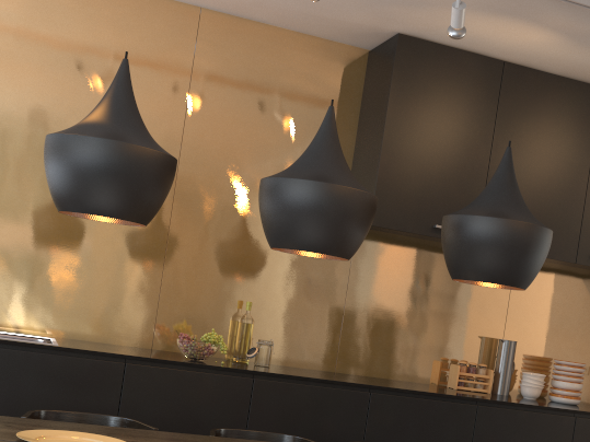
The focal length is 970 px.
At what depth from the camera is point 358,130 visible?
18.8 feet

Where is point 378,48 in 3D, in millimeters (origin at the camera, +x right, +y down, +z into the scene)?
(479, -974, 5647)

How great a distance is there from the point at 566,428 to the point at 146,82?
301 cm

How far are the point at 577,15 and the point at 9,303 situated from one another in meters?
3.21

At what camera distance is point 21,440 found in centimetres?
309

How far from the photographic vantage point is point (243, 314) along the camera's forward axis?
18.1 feet

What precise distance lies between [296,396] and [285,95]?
5.85ft

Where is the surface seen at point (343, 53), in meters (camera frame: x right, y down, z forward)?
(0.29, -0.97, 5.77)

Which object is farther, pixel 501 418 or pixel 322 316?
pixel 322 316

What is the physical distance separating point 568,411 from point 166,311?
2.32m

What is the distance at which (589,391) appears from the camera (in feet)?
20.1

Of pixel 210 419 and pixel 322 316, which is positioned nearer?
pixel 210 419

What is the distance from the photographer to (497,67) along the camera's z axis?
217 inches

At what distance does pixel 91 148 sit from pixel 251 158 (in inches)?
103

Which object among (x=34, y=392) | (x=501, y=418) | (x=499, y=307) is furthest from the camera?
(x=499, y=307)

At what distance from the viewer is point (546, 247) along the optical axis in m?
3.45

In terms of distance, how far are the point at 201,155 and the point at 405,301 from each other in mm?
1469

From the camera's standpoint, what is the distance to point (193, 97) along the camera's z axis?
5.52 meters

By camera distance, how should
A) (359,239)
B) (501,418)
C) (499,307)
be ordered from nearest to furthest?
(359,239), (501,418), (499,307)

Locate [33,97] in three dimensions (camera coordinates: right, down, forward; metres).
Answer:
(-1.35, -0.63, 5.29)

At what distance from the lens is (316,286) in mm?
5654

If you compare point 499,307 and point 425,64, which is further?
point 499,307

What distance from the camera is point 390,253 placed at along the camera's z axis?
19.0 feet
